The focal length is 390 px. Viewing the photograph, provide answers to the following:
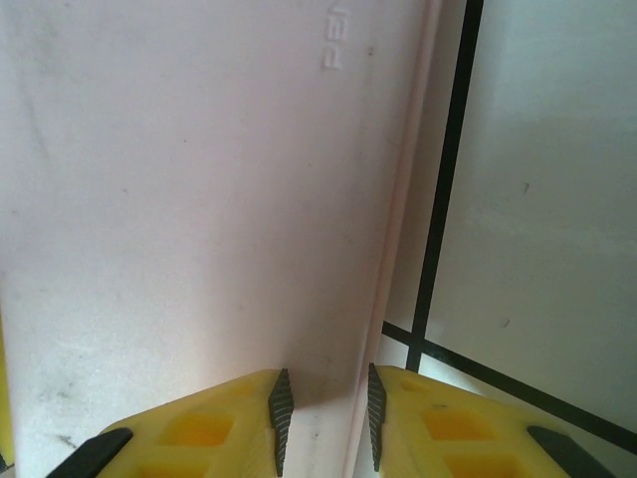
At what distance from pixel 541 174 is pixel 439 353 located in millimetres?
49

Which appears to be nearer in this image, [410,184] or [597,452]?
[597,452]

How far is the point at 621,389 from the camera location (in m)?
0.073

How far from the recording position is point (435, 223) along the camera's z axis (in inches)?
3.80

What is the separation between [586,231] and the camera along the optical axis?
0.244ft

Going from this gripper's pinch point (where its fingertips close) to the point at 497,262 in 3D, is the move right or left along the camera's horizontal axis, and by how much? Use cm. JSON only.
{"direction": "right", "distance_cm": 3.8}

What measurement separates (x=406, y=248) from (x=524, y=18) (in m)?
0.056

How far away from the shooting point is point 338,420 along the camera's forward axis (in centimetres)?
10.7

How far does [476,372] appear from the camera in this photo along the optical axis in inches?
3.65

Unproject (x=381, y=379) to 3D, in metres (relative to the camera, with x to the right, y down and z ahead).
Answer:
(0.013, 0.028, 0.081)

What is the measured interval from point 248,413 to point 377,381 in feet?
0.095

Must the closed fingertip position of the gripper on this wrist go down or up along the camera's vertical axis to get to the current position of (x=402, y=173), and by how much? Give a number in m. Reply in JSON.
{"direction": "up", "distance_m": 0.052}

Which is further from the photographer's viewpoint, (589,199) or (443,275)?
(443,275)

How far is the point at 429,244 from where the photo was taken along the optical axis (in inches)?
3.88

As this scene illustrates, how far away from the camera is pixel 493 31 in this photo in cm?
8.3

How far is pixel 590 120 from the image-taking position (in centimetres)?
7.2

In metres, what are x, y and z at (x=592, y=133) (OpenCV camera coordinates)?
(0.051, -0.020, 0.072)

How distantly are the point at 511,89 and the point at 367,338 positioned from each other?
0.219ft

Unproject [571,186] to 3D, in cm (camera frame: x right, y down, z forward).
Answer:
(4.9, -1.1, 7.5)

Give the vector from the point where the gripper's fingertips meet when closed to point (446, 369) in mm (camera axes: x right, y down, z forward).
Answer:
(30, -3, 5)

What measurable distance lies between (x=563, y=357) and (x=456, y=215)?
37 millimetres

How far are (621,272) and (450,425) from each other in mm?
42

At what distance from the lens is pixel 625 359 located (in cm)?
7.2

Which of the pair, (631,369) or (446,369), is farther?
(446,369)

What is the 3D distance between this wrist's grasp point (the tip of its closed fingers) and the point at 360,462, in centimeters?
4.1
